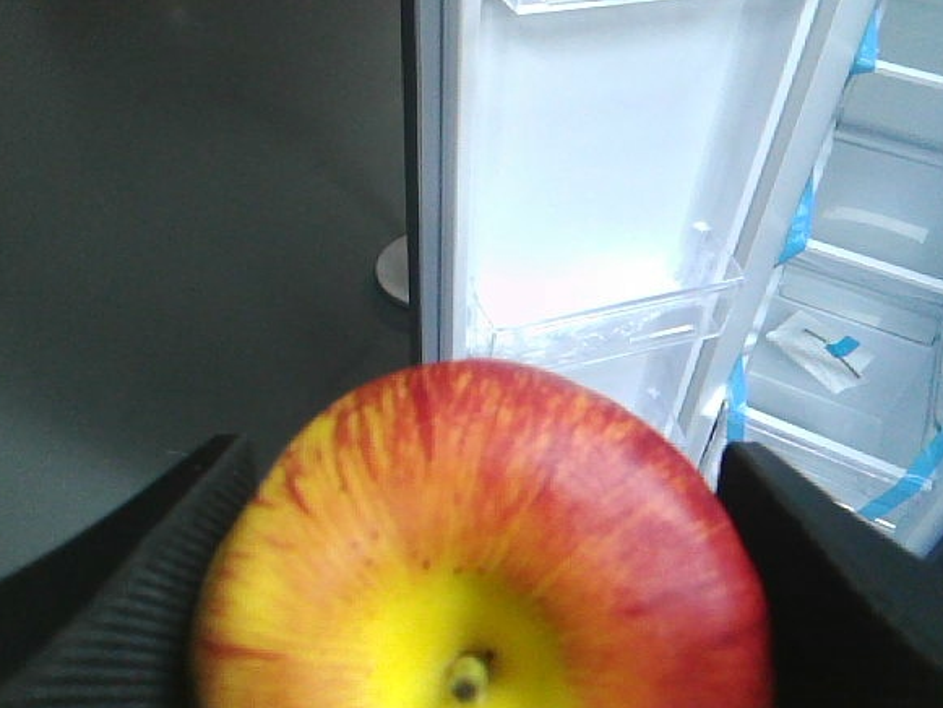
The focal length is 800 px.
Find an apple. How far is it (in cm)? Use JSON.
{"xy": [473, 536], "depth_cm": 8.7}
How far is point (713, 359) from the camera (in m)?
0.988
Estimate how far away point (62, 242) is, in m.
1.960
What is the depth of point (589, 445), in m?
0.092
